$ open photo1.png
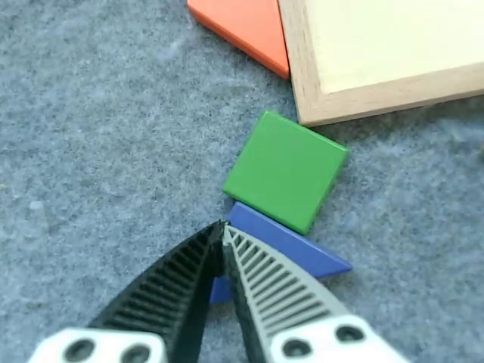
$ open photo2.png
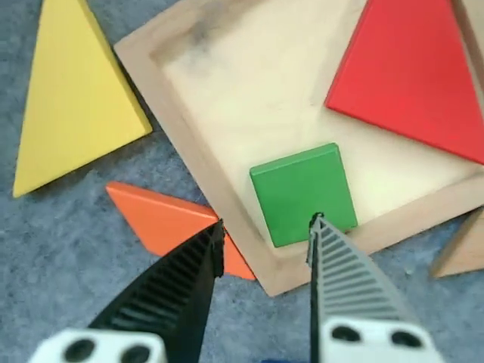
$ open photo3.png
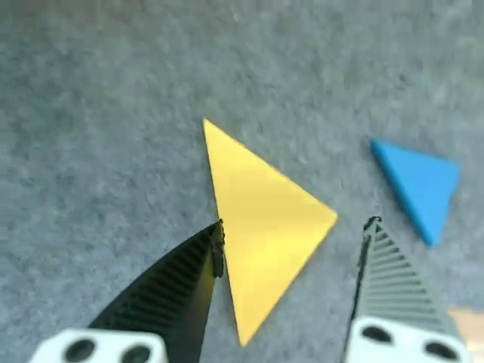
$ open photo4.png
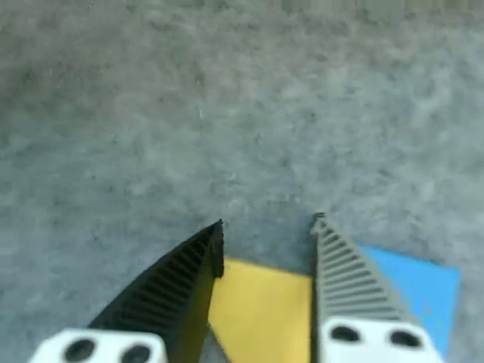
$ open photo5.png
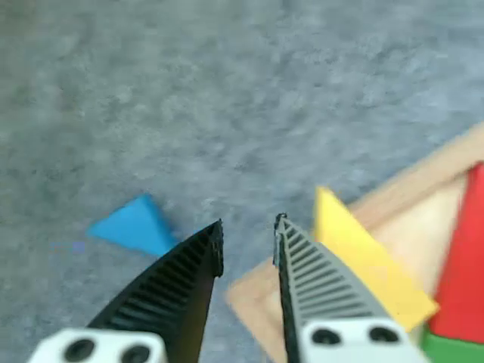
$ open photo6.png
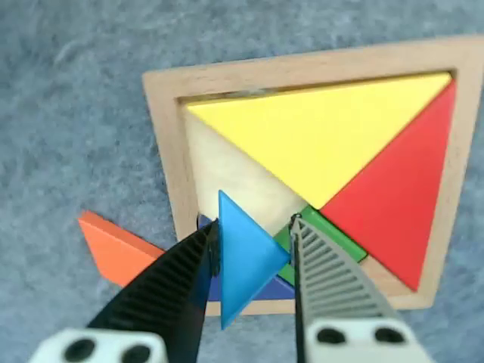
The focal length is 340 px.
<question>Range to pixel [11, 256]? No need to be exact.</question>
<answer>17 cm.</answer>
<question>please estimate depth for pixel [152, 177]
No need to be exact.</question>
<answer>15 cm.</answer>
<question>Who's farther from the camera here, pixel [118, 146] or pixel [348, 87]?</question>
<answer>Pixel [118, 146].</answer>
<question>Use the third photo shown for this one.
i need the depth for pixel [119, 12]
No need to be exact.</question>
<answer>15 cm.</answer>
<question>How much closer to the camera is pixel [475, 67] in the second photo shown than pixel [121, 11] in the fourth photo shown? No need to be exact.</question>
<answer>3 cm.</answer>
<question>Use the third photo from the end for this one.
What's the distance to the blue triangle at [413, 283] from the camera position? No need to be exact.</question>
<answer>11 cm.</answer>
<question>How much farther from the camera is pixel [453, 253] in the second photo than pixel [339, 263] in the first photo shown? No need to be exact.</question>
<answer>2 cm.</answer>
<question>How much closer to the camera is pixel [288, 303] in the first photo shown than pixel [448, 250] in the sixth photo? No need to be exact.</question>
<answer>8 cm.</answer>
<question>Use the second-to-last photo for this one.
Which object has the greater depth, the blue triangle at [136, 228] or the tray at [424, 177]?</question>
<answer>The blue triangle.</answer>
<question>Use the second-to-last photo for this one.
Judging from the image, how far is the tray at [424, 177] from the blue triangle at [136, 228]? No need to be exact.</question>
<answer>12 cm.</answer>
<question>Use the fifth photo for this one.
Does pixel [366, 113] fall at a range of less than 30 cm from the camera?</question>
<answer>Yes.</answer>
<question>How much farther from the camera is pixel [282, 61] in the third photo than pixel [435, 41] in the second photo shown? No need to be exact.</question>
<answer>3 cm.</answer>
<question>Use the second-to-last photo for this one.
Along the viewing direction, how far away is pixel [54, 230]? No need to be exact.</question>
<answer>18 cm.</answer>
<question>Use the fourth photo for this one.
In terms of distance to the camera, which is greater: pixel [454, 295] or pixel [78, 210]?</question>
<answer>Pixel [78, 210].</answer>
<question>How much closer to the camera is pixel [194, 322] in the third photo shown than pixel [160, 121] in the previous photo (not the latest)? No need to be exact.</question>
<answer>6 cm.</answer>
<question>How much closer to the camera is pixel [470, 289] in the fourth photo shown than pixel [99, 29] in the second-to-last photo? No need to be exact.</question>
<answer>3 cm.</answer>
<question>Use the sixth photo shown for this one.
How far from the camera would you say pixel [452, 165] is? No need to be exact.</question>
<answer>14 cm.</answer>
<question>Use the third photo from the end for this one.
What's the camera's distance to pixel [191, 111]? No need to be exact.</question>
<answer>14 cm.</answer>
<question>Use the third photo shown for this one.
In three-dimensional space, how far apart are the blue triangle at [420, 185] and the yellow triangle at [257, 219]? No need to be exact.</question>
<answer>7 cm.</answer>
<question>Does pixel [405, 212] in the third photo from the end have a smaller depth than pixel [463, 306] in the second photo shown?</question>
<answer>Yes.</answer>
